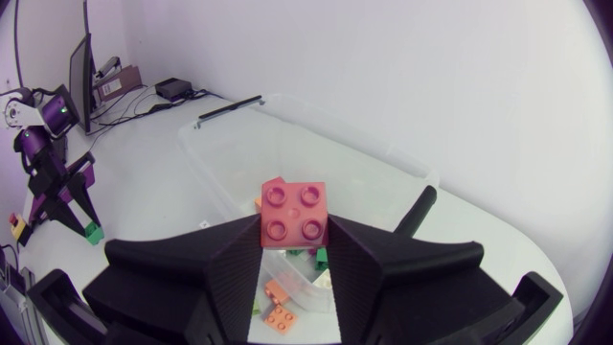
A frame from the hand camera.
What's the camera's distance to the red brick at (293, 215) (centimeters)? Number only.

9.4

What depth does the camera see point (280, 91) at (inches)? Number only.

24.2

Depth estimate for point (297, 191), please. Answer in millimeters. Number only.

99

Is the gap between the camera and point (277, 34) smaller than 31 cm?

no

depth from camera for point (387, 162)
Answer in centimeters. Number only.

24.3

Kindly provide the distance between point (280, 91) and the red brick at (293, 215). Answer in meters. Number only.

0.570

